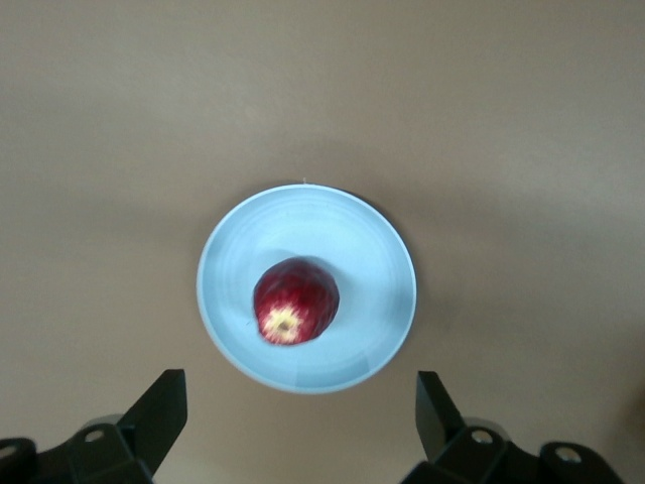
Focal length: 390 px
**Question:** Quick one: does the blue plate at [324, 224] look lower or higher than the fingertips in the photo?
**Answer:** higher

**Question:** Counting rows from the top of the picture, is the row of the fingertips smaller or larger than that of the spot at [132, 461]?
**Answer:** smaller

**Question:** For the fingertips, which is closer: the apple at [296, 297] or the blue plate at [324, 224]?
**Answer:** the apple

